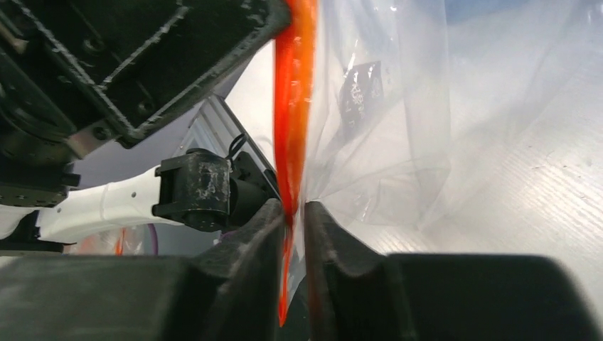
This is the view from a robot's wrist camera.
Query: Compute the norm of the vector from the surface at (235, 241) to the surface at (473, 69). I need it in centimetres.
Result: 31.1 cm.
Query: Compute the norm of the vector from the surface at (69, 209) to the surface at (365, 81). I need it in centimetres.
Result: 39.7 cm.
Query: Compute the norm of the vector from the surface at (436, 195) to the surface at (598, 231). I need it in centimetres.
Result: 11.4 cm.
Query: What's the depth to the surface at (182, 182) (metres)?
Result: 0.331 m.
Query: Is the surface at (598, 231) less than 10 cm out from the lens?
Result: No.
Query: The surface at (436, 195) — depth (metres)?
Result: 0.296 m.
